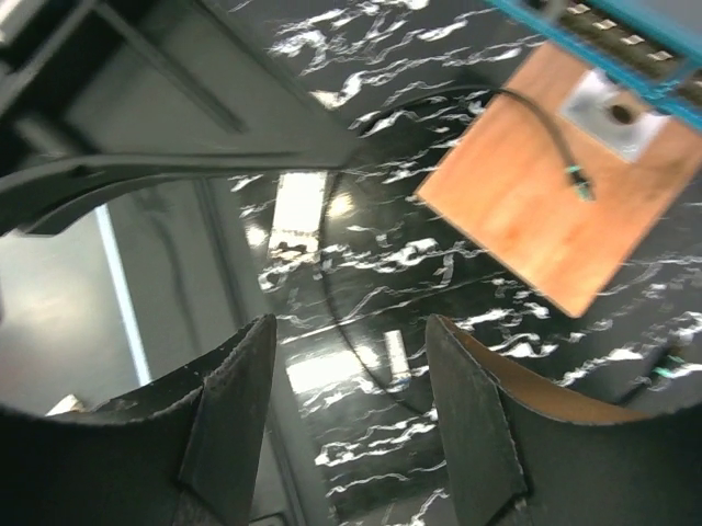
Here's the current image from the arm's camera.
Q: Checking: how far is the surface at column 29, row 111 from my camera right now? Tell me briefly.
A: Looks like 118 millimeters.
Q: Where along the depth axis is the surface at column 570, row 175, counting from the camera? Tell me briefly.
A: 470 millimeters.
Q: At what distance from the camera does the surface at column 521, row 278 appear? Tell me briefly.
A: Maybe 480 millimeters.
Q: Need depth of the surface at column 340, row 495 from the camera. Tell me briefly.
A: Roughly 472 millimeters from the viewpoint.
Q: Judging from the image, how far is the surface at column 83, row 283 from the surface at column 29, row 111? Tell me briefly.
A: The distance is about 476 millimeters.
